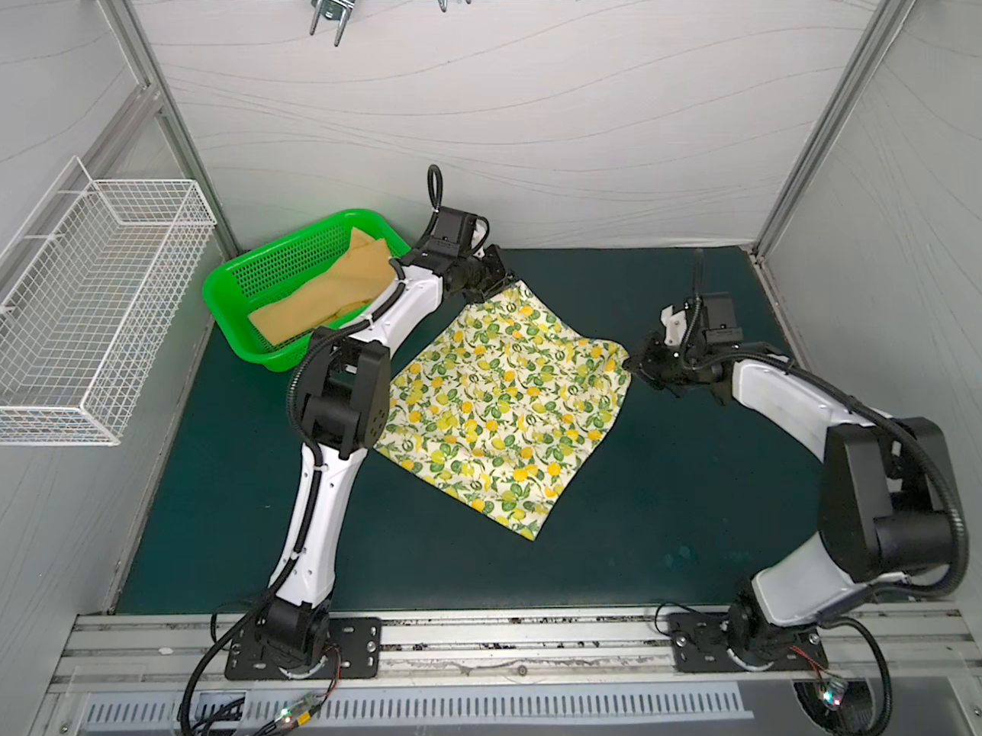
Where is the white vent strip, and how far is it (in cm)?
(102, 712), 70.8 cm
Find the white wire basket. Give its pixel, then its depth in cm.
(66, 332), 70.2 cm
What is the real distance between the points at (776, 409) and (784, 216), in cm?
72.5
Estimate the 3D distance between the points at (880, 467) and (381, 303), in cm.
52.9
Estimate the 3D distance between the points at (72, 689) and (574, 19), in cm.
117.7
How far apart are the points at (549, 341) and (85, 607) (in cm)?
81.6
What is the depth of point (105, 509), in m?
0.834
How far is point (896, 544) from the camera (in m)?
0.461
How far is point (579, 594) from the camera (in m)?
0.800
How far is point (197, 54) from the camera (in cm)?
92.8
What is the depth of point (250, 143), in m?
1.060
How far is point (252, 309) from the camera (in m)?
1.124
